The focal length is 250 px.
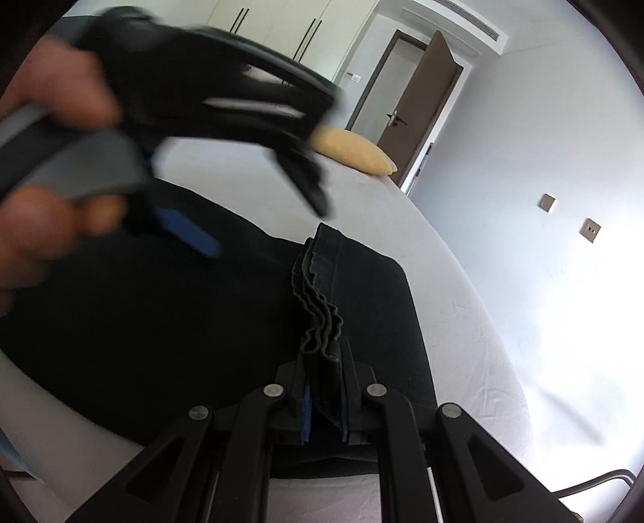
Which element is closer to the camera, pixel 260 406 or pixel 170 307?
pixel 260 406

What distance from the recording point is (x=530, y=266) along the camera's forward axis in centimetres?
120.0

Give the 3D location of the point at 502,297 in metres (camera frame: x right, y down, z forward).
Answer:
(1.206, 0.131, 1.362)

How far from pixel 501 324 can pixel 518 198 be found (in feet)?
3.08

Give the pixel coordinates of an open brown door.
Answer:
(418, 116)

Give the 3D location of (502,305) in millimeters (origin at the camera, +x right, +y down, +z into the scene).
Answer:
(1198, 181, 1350)

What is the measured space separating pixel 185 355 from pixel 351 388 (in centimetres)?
9.5

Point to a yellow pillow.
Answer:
(354,151)

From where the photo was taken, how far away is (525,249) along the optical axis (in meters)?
1.26

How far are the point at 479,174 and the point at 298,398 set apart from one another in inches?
92.70

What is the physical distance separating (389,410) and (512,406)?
0.861ft

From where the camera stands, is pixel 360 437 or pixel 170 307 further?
pixel 170 307

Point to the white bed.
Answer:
(463, 322)

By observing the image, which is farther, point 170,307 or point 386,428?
point 170,307

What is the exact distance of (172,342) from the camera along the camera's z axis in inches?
4.77

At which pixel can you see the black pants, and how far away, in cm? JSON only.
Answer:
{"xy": [201, 322], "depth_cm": 13.7}

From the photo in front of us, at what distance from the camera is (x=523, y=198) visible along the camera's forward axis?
4.284ft

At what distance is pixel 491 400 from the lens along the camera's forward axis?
0.645ft

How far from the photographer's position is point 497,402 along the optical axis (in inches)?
7.76

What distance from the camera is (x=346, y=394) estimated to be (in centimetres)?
7.9

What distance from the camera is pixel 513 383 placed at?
228 millimetres
